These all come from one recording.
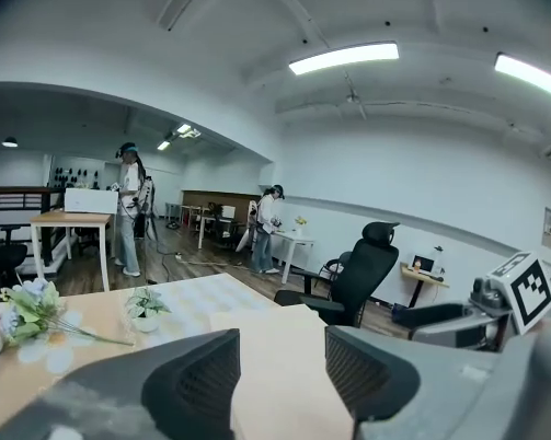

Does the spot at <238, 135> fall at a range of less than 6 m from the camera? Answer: yes
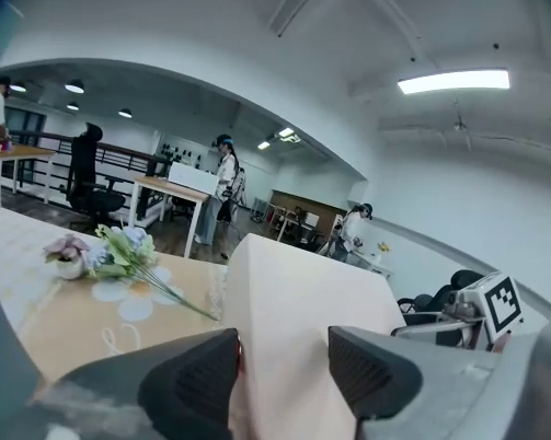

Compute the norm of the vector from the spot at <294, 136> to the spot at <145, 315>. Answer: 4.70 m
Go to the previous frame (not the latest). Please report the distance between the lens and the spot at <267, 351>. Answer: 0.21 m
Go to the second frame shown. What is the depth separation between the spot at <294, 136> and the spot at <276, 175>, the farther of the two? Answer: 2.22 m
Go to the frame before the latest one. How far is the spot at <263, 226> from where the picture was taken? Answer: 2.51 m
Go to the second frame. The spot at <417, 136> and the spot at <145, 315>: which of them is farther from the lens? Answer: the spot at <417, 136>
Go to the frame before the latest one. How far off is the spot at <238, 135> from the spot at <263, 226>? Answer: 1.59 m
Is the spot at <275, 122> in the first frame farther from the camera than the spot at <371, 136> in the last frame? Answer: yes
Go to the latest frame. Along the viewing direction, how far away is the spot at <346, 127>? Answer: 2.58 m
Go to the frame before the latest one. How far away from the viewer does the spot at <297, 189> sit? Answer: 3.12 m
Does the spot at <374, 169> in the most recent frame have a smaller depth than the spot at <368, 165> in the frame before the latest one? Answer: no
